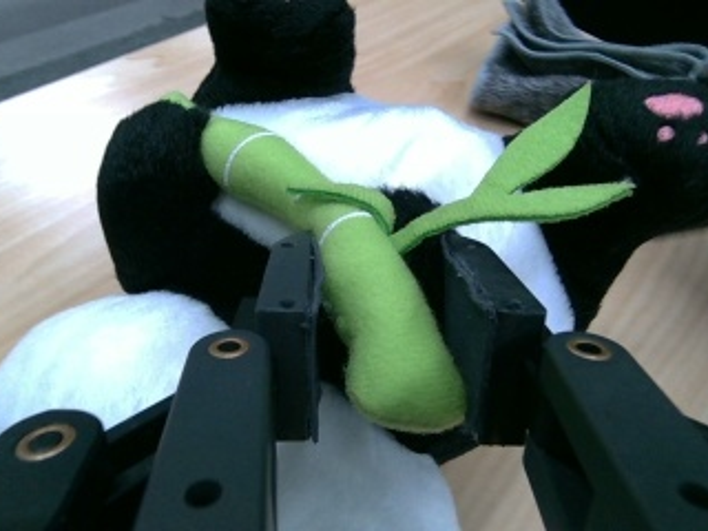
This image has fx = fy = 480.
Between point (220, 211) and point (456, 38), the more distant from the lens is point (456, 38).
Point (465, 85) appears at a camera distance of 387 mm.
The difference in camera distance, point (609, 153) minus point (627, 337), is -163 mm.
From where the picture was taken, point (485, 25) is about 447 mm away.
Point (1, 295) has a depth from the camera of 230 mm.
